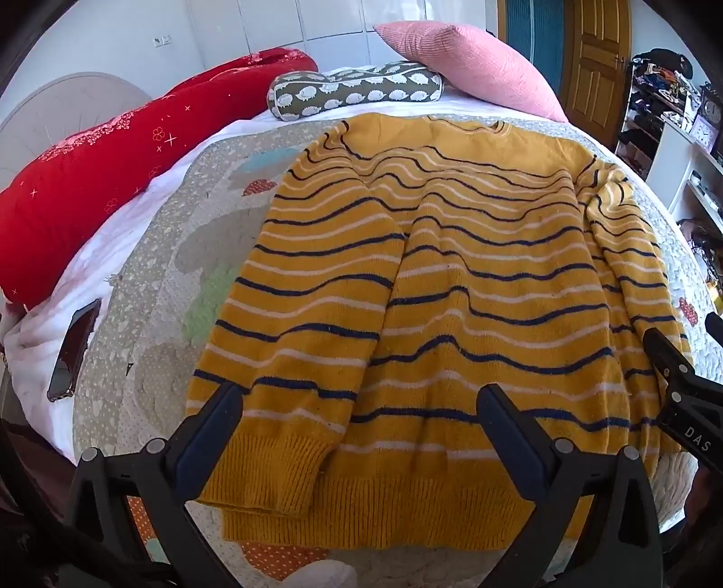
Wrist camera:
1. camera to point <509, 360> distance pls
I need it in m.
Approximately 0.148 meters.
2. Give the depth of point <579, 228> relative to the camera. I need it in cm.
Depth: 17.7 centimeters.
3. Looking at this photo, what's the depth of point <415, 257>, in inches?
7.6 inches or so.
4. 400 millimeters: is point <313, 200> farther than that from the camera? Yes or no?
No.
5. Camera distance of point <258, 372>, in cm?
Point <258, 372> sits about 16.0 centimeters away.
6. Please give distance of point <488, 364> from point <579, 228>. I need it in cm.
Straight line: 15.5 centimeters.
